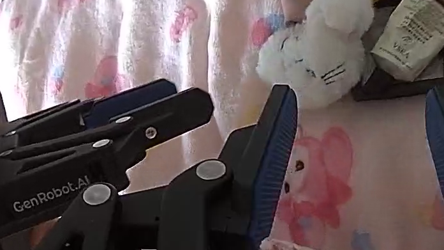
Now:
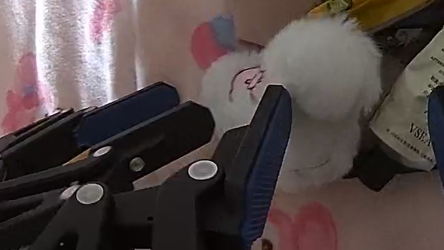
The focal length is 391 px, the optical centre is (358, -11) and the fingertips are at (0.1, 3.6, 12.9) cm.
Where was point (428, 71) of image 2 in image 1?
[403, 13]
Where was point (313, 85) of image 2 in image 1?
[331, 9]
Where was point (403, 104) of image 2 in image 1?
[390, 33]
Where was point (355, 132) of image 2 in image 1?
[360, 50]
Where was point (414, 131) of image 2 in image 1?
[398, 48]
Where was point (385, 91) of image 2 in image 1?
[378, 22]
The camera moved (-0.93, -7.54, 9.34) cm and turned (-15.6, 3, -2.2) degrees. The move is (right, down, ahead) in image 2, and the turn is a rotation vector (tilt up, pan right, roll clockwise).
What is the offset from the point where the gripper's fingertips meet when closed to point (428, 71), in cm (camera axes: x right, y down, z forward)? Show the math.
In image 1: (403, 13)
Lens distortion: small
Without the rotation = (403, 13) rotated by (15.6, -3, 2.2) degrees = (384, -93)
Disparity in y = -93 − 71 = -164 px
Pixels from centre = -93 − (-11) = -82 px
Depth = (focal length × move down − pixels from centre × move ahead) ÷ disparity = (391 × (-7.54) − (-82) × 9.34) ÷ (-164) = (-2948.14 − (-765.88)) ÷ (-164) = -2182.26 ÷ (-164) = 13.3 cm
Right of the camera ≈ 2.5 cm
Down from the camera ≈ 2.9 cm
Offset = (right, down, depth) − fingertips = (2.5, 2.9, 13.3) − (0.1, 3.6, 12.9) = (2.4, -0.7, 0.4) cm
If I closed now, would that point be between the fingertips? maybe
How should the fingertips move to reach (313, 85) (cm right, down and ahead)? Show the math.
In image 1: (331, 9)
Lens distortion: small
Without the rotation = (331, 9) rotated by (15.6, -3, 2.2) degrees = (311, -101)
Disparity in y = -101 − 85 = -186 px
Pixels from centre = -101 − (-11) = -90 px
Depth = (focal length × move down − pixels from centre × move ahead) ÷ disparity = (391 × (-7.54) − (-90) × 9.34) ÷ (-186) = (-2948.14 − (-840.6)) ÷ (-186) = -2107.54 ÷ (-186) = 11.3 cm
Right of the camera = (x − centre x) × depth ÷ focal length = (313 − 358) × 11.3 ÷ 391 = -1.3 cm
Down from the camera = (y − centre y) × depth ÷ focal length = (85 − (-11)) × 11.3 ÷ 391 = 2.8 cm
Offset = (right, down, depth) − fingertips = (-1.3, 2.8, 11.3) − (0.1, 3.6, 12.9) = (-1.4, -0.8, -1.6) cm
If I closed now, would that point be between the fingertips? maybe
